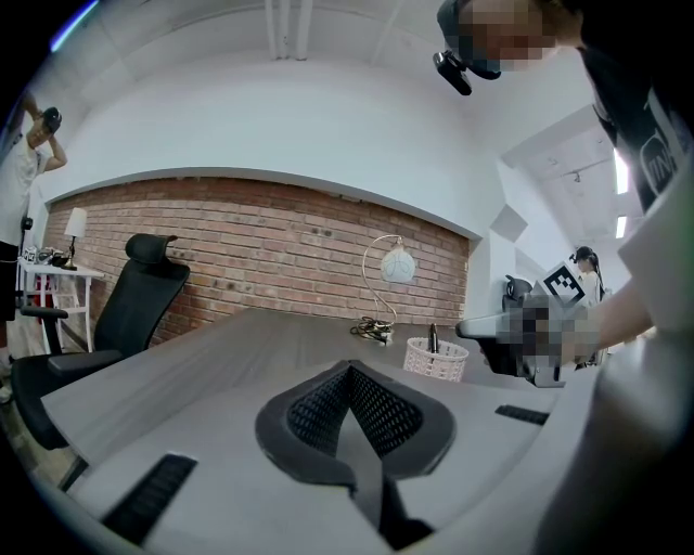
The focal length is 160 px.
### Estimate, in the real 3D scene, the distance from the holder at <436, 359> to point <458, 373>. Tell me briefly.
They're about 1.6 inches apart.

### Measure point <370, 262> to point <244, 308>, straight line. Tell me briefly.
roughly 28.4 inches

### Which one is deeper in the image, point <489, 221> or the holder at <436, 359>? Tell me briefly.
The farther one is point <489, 221>.

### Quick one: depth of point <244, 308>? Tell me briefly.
Looks like 29.5 inches.

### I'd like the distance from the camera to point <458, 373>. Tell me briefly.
Around 6.5 inches.

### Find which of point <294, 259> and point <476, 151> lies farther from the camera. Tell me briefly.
I think point <476, 151>.

